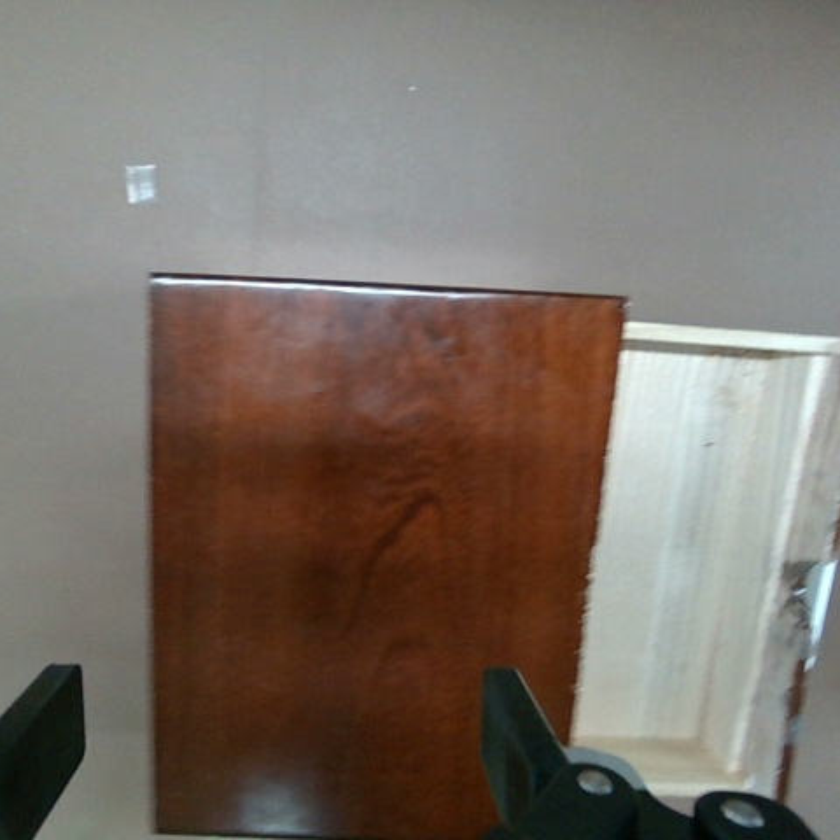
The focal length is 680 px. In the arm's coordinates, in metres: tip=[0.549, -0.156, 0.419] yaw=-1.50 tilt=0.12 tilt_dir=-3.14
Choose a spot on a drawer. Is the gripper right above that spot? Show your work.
Drawer: pixel (690, 543)
Spot straight below the gripper: (312, 457)
Error right in the picture ≈ 0.269 m
Error up in the picture ≈ -0.094 m
Picture right, in the arm's axes = (cos(yaw), sin(yaw)) = (cos(-1.50), sin(-1.50)) = (0.071, -0.997)
Picture up, in the arm's axes = (-sin(yaw), cos(yaw)) = (0.997, 0.071)
Move = error right × picture right + error up × picture up = 0.269 × (0.071, -0.997) + (-0.094) × (0.997, 0.071) = (-0.075, -0.275) m
New position = tip + move = (0.549, -0.156) + (-0.075, -0.275) = (0.474, -0.431) m
Distance to move = √((-0.075)² + (-0.275)²) = 0.285 m
Lined up (within 0.02 m)? 0.285 ≥ 0.02, so no
